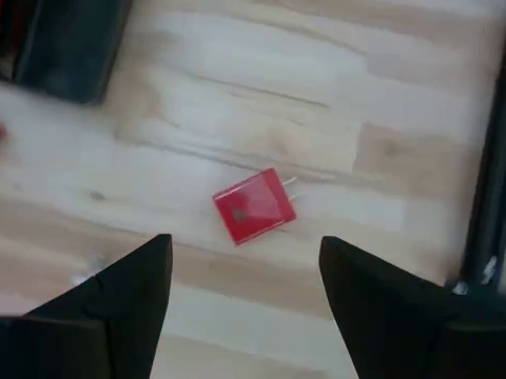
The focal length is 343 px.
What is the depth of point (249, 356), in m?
0.29
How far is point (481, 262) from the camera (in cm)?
28.0
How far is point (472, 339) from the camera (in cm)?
5.0
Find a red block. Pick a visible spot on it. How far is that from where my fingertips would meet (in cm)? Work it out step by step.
Where the fingertips would meet: pixel (249, 249), depth ≈ 10.9 cm
Red block: pixel (254, 205), depth ≈ 27.6 cm
Forward = object depth − fingertip depth = 27.6 − 10.9 = 16.7 cm
Right of the fingertips ≈ 2.0 cm
Down from the fingertips ≈ -0.7 cm
Straight-line distance = √(forward² + right² + down²) = √(16.7² + 2.0² + (-0.7)²) = 16.8 cm
